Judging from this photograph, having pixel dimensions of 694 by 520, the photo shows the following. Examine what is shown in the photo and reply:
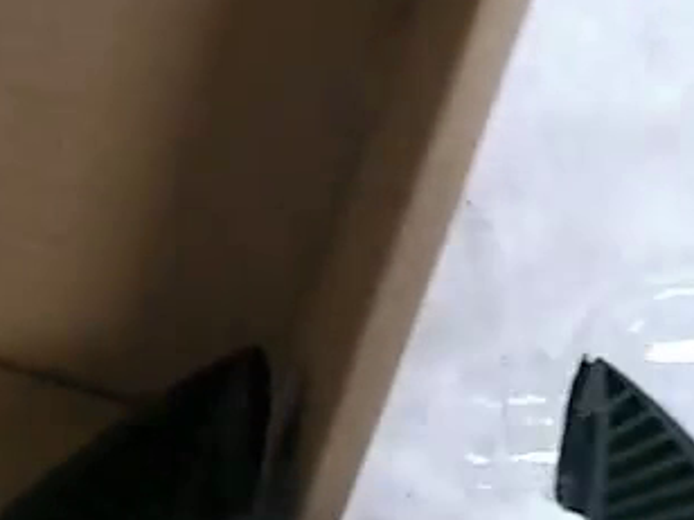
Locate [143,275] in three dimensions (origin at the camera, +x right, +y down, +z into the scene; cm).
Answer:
(-3.2, 0.3, 16.1)

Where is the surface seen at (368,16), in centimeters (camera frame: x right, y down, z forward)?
(0.3, -3.6, 14.9)

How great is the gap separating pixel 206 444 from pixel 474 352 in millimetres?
58

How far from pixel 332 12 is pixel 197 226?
3.9 centimetres

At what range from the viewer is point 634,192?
15.6 cm

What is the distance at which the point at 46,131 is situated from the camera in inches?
6.09

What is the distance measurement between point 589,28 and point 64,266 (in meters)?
0.088

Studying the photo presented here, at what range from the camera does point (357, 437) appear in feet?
0.354

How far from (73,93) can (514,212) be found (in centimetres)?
6.9

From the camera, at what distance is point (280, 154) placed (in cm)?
15.6

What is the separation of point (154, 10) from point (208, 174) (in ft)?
0.083

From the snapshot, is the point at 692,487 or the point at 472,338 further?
the point at 472,338

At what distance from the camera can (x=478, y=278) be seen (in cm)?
15.9

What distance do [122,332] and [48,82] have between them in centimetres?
4.1

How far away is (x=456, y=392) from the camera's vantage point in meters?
0.164

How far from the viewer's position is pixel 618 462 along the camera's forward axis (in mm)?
110

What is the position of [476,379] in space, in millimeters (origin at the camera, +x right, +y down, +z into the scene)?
(21, 19, 163)

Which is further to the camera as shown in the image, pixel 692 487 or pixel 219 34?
pixel 219 34

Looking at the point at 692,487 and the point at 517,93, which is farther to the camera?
the point at 517,93

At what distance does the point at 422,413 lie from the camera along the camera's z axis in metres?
0.165

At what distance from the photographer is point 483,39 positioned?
0.094 m
